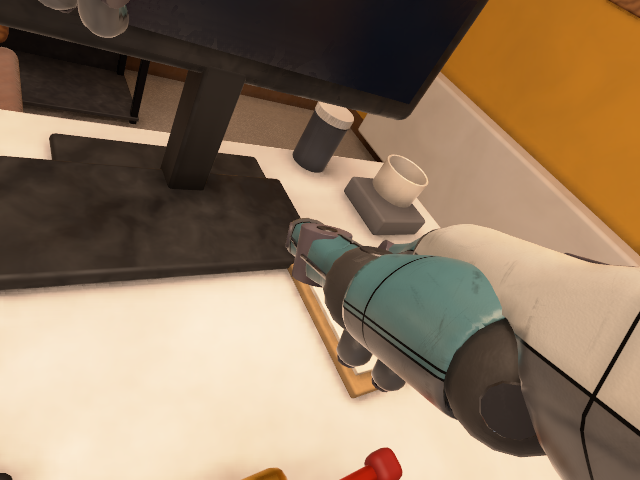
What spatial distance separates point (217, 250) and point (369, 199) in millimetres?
326

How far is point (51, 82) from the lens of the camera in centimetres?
169.4

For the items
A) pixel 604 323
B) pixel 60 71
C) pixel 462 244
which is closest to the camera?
pixel 604 323

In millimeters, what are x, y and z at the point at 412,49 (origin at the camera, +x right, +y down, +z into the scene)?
(120, -248, 533)

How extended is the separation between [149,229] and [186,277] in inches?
2.79

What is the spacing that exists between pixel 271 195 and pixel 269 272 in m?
0.143

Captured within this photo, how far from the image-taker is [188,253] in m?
0.483

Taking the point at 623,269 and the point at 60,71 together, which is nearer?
the point at 623,269

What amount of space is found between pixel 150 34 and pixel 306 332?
363mm

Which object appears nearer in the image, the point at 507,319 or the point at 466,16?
the point at 507,319

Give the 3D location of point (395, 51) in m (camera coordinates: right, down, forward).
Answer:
(0.096, -0.241, 0.524)

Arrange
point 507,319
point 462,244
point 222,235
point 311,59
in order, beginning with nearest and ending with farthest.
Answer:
point 507,319
point 462,244
point 311,59
point 222,235

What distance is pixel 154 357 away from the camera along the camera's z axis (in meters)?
0.401

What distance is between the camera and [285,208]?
63.4 cm

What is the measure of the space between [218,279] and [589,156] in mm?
1840

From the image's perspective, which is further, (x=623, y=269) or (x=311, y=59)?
(x=311, y=59)

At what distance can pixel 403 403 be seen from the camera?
19.86 inches

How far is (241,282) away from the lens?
517mm

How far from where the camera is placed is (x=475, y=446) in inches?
20.10

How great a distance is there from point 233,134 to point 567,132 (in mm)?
1588

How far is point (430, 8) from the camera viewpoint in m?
0.497

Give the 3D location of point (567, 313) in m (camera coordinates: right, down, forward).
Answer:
(0.047, 0.014, 0.079)

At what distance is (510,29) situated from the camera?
6.615 ft
